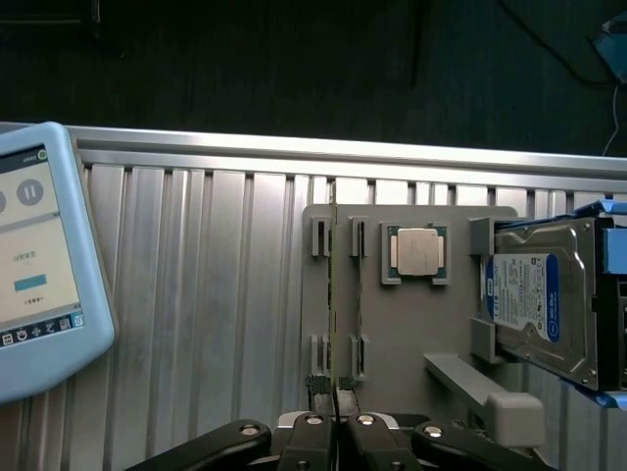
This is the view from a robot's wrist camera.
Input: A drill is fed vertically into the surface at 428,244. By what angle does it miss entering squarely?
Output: 1 degree
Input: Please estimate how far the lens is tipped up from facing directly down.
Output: 4 degrees
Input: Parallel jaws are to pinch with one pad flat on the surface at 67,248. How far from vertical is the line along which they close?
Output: 7 degrees
